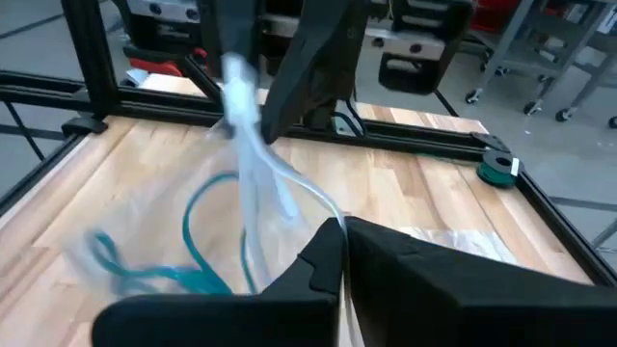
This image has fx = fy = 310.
Prompt: Guess how far point (98,224) is from the lens. I need it in meters. Round it. Use a full sentence.
Response: The camera sees point (98,224) at a depth of 0.4 meters.

Prompt: How far from the camera would you say point (87,189) is, in meters? Round it. Use a full sentence.
Response: Relative to the camera, point (87,189) sits at a depth of 0.4 meters.

Prompt: Which is nearest the camera out of point (507,75) and point (549,120)? Use a full sentence.
Response: Between point (507,75) and point (549,120), the one closer to the camera is point (549,120).

Prompt: Point (596,32): more than 2 meters from the lens or not? Yes or no?
Response: Yes

Prompt: does point (469,63) exceed 9.1 meters in distance from the camera
Yes or no?
Response: No

Prompt: Does the gap between the lens and point (383,233) exceed 0.07 meters? Yes or no?
Response: Yes

Prompt: Measure the straight-line distance from point (549,120) to point (383,233). I need it in meters. Round it. Use a full sentence.
Response: The Euclidean distance from point (549,120) to point (383,233) measures 3.4 meters.

